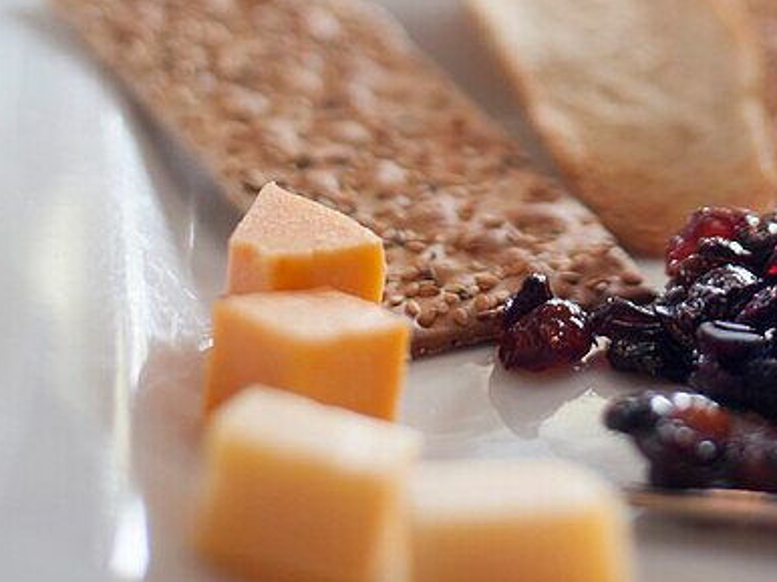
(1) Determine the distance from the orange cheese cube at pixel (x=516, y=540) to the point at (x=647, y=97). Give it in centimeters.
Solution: 17.6 cm.
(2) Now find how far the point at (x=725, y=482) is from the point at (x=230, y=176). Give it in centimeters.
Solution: 10.9 cm.
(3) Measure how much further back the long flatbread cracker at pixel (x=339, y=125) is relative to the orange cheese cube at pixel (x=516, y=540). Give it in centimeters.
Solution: 14.1 cm.
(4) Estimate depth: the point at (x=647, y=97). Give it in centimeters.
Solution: 61.6 cm.
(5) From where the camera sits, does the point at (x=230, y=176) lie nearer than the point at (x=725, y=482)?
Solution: No.
